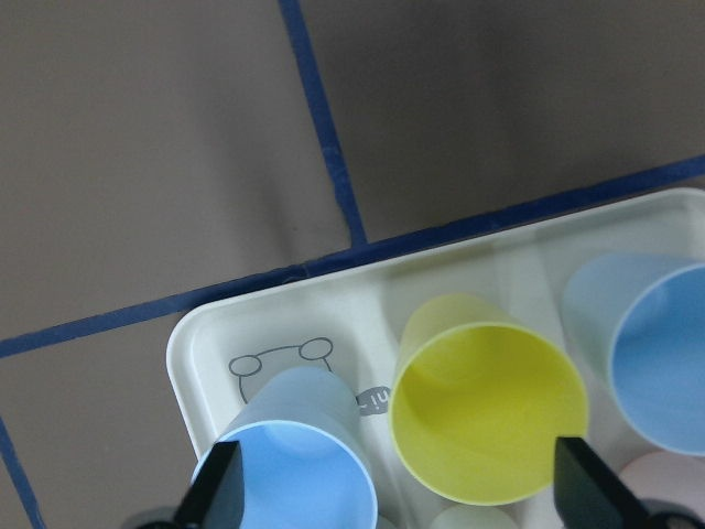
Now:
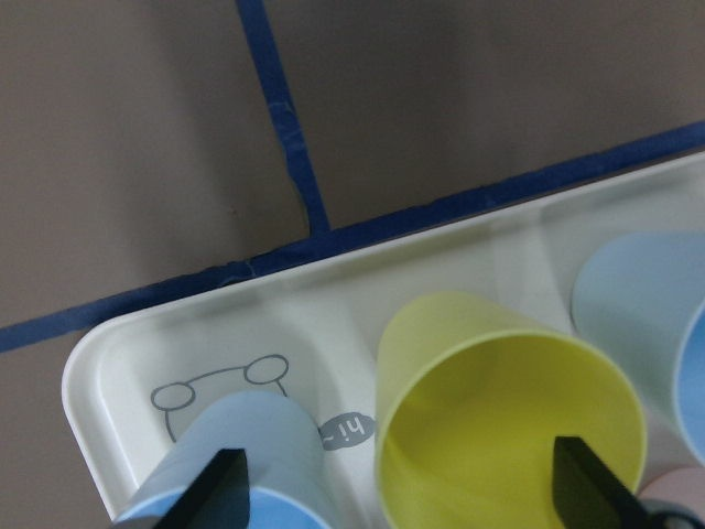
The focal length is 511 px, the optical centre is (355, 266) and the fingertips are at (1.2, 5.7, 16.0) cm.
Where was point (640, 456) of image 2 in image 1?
[584, 427]
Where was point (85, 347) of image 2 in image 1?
[183, 325]
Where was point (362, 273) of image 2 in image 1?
[391, 277]
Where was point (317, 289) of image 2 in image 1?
[355, 289]
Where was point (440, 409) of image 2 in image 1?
[444, 383]
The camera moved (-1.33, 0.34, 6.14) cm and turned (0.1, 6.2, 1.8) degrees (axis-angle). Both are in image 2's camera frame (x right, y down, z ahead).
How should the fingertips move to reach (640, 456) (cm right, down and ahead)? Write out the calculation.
In image 1: (584, 427)
Lens distortion: small
Without the rotation = (584, 427) rotated by (-0.1, -6.2, -1.8) degrees = (525, 415)
Shift in x = 525 − 640 = -115 px
Pixels from centre = 525 − 355 = 170 px
Depth = (focal length × move right − pixels from centre × move ahead) / shift = (511 × (-1.33) − 170 × 6.14) / (-115) = (-679.63 − 1043.8) / (-115) = -1723.43 / (-115) = 15.0 cm
Right of the camera = (x − centre x) × depth / focal length = (640 − 355) × 15.0 / 511 = 8.4 cm
Down from the camera = (y − centre y) × depth / focal length = (456 − 266) × 15.0 / 511 = 5.6 cm
Offset = (right, down, depth) − fingertips = (8.4, 5.6, 15.0) − (1.2, 5.7, 16.0) = (7.2, -0.1, -1.0) cm
Would the fingertips close on that exact spot? no
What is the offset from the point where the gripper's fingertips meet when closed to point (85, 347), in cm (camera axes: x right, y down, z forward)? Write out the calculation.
In image 1: (183, 325)
Lens distortion: small
Without the rotation = (183, 325) rotated by (-0.1, -6.2, -1.8) degrees = (121, 335)
Shift in x = 121 − 85 = 36 px
Pixels from centre = 121 − 355 = -234 px
Depth = (focal length × move right − pixels from centre × move ahead) / shift = (511 × (-1.33) − (-234) × 6.14) / 36 = (-679.63 − (-1436.76)) / 36 = 757.13 / 36 = 21.0 cm
Right of the camera = (x − centre x) × depth / focal length = (85 − 355) × 21.0 / 511 = -11.1 cm
Down from the camera = (y − centre y) × depth / focal length = (347 − 266) × 21.0 / 511 = 3.3 cm
Offset = (right, down, depth) − fingertips = (-11.1, 3.3, 21.0) − (1.2, 5.7, 16.0) = (-12.3, -2.4, 5.0) cm
Would the fingertips close on that exact spot? no
